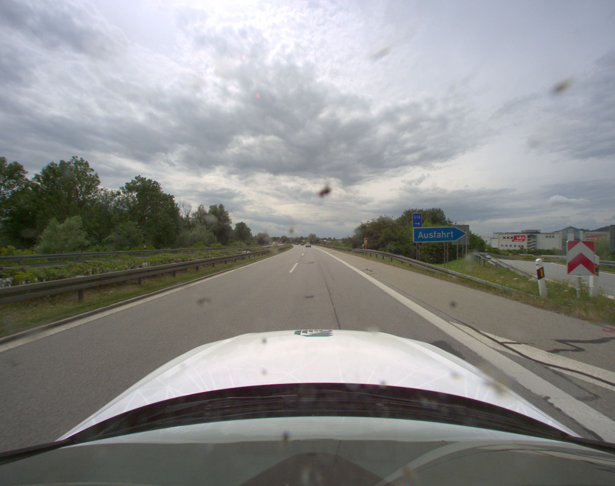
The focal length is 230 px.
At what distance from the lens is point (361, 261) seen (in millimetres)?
18753

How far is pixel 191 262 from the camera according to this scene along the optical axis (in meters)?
10.8

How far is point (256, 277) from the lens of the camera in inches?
436

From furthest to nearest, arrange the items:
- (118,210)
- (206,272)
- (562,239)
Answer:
(118,210), (206,272), (562,239)

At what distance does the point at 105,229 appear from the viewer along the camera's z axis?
71680mm

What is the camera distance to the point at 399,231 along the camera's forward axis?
1236 inches

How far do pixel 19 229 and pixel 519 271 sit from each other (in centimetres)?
10887

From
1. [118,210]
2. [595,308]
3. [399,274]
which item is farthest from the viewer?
[118,210]

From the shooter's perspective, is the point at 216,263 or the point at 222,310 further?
the point at 216,263

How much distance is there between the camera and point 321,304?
19.4 ft

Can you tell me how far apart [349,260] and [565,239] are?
14.7m

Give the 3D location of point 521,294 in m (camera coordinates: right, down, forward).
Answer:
(5.41, 1.28, 5.83)

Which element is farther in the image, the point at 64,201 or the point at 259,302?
the point at 64,201

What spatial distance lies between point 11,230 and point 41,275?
90087 millimetres

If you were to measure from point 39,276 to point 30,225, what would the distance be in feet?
311

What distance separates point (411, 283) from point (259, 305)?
217 inches

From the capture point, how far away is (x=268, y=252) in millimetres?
32039

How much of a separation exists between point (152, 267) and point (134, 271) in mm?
832

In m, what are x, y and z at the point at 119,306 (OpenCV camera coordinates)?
(-4.92, 1.66, 6.22)

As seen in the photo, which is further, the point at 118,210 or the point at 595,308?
the point at 118,210

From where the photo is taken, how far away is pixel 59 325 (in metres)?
4.77

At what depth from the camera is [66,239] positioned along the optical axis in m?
25.3

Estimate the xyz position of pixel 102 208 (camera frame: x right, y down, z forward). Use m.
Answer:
(-61.63, -10.34, 71.10)
